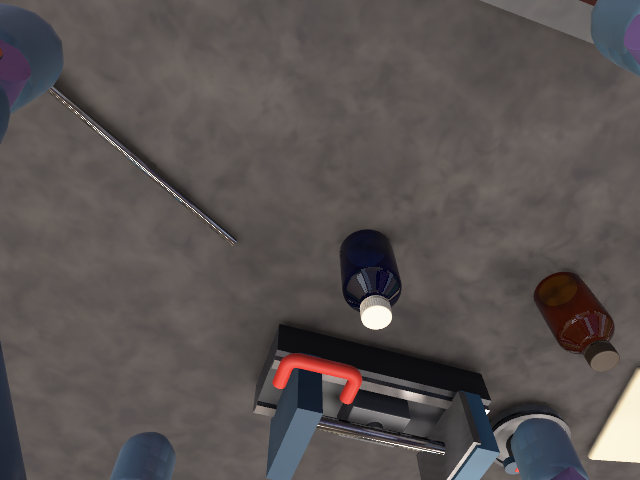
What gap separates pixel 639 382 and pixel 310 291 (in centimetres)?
49.6

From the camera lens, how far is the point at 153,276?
0.673m

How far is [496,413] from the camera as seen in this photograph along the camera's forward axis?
810 mm

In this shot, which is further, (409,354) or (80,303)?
(409,354)

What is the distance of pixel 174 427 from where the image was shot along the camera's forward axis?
818 millimetres

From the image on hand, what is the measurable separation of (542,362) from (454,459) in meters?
0.202

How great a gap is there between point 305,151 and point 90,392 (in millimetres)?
489

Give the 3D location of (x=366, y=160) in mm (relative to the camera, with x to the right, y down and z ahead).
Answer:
(52, -89, 596)

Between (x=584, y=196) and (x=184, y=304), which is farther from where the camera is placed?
(x=184, y=304)

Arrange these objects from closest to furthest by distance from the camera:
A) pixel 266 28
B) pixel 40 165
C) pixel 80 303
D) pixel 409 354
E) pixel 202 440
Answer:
pixel 266 28 < pixel 40 165 < pixel 80 303 < pixel 409 354 < pixel 202 440

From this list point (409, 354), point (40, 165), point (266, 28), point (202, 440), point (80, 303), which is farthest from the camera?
point (202, 440)

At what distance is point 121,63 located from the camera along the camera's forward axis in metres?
0.539

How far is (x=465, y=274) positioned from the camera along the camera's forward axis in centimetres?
67.8

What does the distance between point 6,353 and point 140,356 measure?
0.602 ft

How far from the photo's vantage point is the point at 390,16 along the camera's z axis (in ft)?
1.704

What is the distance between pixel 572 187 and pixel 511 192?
0.070 meters

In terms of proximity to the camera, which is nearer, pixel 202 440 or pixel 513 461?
pixel 513 461

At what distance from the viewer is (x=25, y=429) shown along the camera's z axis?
81.6cm

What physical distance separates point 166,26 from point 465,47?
0.975ft

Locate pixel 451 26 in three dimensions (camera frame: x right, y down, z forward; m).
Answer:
(0.130, -0.210, 0.525)

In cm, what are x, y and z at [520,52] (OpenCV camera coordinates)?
(20.3, -19.0, 53.8)

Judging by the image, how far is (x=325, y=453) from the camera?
85.3 centimetres

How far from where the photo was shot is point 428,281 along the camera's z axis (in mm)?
683
